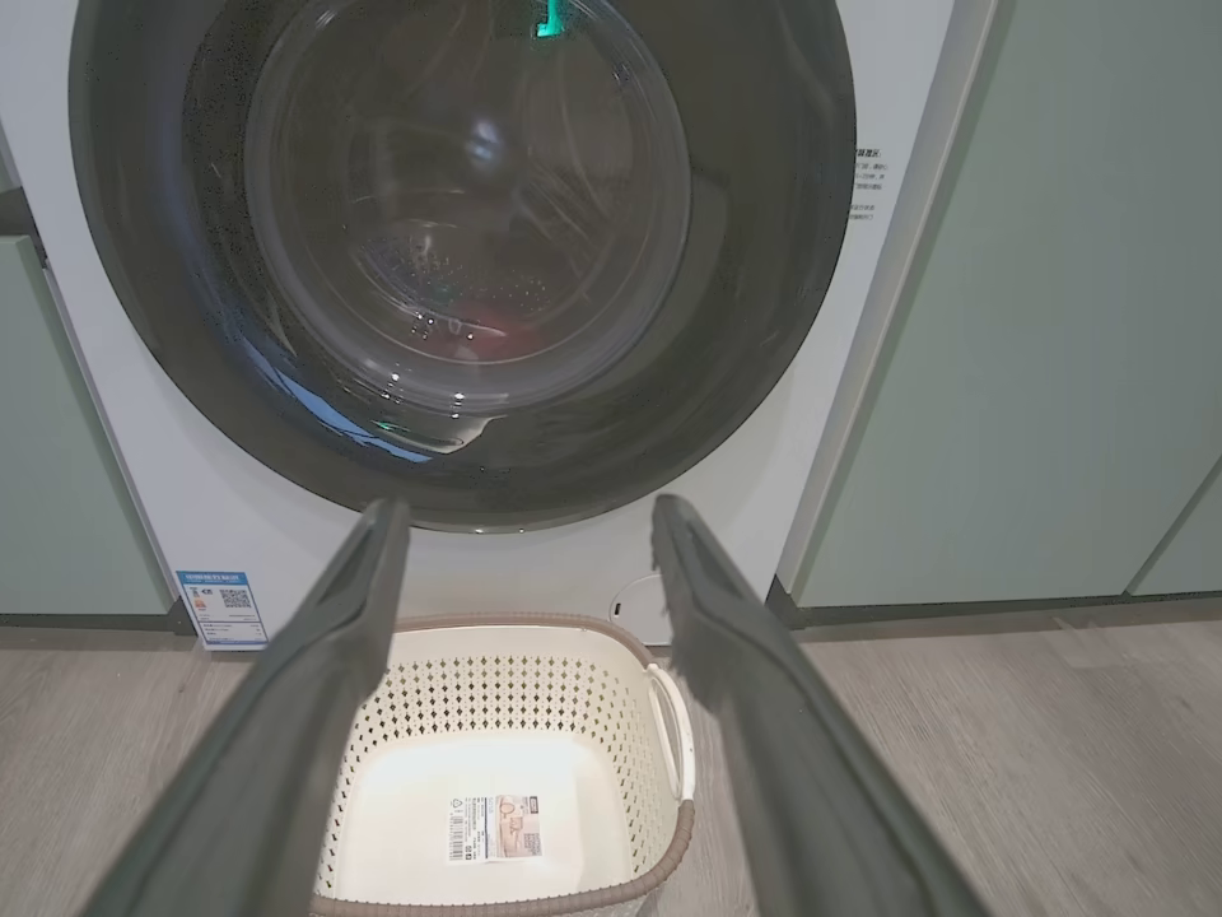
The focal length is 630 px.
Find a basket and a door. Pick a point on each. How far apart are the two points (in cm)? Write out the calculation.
Basket: at (653, 750), depth ≈ 50.5 cm
Door: at (778, 256), depth ≈ 41.5 cm
Offset across the image ≈ 38.0 cm
Depth offset = 50.5 − 41.5 = 9.0 cm
Total distance = √(offset across the image² + depth offset²) = √(38.0² + 9.0²) = 39.1 cm
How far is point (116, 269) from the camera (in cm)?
40.1
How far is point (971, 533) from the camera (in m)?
0.629
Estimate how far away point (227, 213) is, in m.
0.419
